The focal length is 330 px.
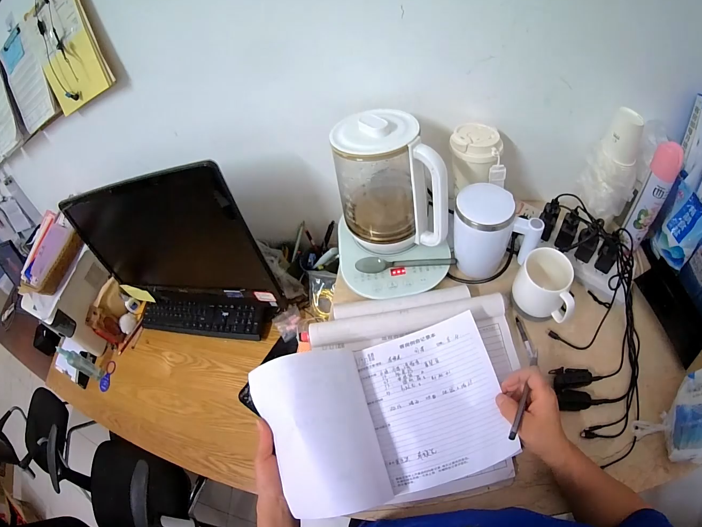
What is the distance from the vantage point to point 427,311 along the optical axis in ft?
1.52

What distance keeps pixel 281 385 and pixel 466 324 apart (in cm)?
24.8

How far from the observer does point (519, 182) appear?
549 mm

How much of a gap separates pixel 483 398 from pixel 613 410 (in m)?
0.22

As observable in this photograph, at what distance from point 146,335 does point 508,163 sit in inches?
39.42

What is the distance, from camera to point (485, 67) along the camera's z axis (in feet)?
1.33

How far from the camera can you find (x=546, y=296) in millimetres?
410

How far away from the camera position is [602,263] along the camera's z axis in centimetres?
42.9

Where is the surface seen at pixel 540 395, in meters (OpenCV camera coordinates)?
(0.216, 0.154, 0.311)

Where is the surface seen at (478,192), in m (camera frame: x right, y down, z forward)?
(0.179, -0.100, 0.434)

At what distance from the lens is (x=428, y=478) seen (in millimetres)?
329

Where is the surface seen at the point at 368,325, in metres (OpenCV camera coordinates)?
(0.024, 0.090, 0.467)

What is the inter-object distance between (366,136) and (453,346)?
0.31 m

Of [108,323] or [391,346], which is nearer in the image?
[391,346]

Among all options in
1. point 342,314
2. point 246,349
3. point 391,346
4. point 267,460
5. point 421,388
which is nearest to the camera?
point 267,460

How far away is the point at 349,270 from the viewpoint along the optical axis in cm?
54.1

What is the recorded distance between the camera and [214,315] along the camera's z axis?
78.7cm

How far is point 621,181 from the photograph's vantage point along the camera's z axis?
14.57 inches

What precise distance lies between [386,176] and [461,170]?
0.12 m

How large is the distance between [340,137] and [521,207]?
1.187ft

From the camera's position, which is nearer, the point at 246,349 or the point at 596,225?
the point at 596,225

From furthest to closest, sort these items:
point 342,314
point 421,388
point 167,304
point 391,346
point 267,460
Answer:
1. point 167,304
2. point 342,314
3. point 391,346
4. point 421,388
5. point 267,460

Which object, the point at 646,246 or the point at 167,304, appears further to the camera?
the point at 167,304
